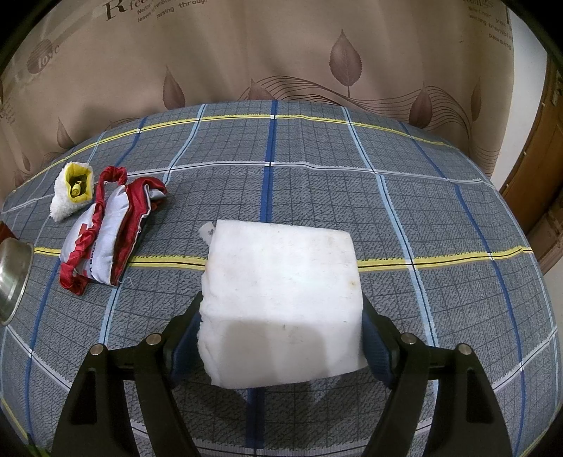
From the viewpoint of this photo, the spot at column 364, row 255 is 5 in away.
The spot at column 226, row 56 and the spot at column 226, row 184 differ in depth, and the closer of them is the spot at column 226, row 184.
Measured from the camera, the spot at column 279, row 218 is 6 in away.
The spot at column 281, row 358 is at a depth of 3 in.
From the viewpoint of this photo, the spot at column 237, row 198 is 7 in away.
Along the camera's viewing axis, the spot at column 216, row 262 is 4 in out.
